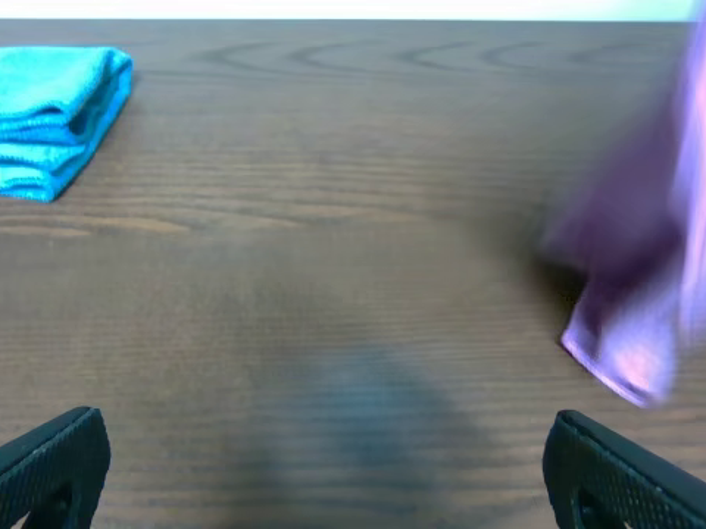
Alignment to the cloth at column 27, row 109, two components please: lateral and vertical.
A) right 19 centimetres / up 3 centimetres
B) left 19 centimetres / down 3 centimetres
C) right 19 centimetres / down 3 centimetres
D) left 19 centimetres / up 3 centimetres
D)
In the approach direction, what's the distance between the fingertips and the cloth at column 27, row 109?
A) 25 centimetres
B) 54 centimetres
A)
